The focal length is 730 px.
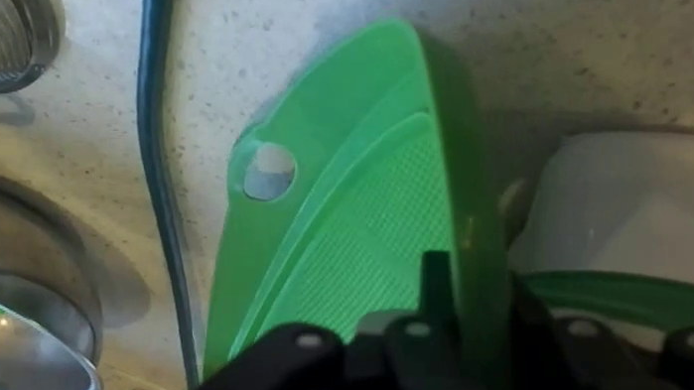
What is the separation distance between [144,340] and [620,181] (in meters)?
0.382

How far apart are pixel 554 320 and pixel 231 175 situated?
19.1cm

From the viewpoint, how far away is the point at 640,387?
4.13 inches

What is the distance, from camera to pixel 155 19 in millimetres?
251

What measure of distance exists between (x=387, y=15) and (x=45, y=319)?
22.6cm

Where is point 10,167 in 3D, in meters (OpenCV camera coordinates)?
(-0.168, -0.014, 0.359)

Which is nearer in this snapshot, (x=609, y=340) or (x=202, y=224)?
(x=609, y=340)

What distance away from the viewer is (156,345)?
51.6cm

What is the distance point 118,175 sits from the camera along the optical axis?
1.139 feet

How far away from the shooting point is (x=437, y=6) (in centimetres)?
23.2

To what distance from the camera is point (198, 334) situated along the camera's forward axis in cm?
46.5

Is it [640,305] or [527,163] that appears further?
[527,163]

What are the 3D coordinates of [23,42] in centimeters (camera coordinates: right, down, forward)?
(-11.5, -5.4, 25.8)

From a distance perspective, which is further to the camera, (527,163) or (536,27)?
(527,163)

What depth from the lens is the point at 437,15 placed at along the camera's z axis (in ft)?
0.771

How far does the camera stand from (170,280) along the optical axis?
404mm

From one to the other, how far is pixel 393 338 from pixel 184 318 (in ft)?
1.104
